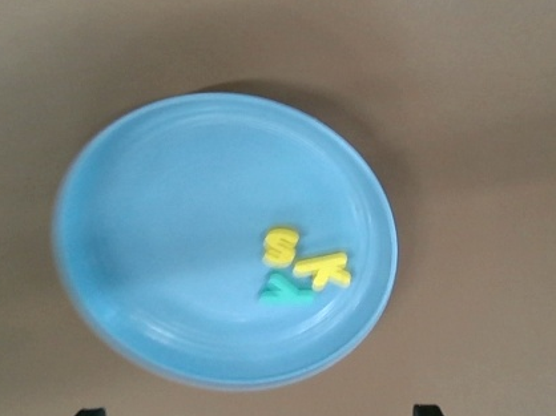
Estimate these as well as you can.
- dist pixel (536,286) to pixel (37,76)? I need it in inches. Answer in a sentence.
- The Euclidean distance from pixel (536,286) to pixel (37,76) measures 12.8 in.
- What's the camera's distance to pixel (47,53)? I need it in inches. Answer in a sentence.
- The distance from the camera to pixel (47,53) comes out to 10.9 in.
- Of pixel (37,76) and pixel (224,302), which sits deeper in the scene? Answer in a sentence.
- Between pixel (37,76) and pixel (224,302), the more distant from the lens is pixel (224,302).
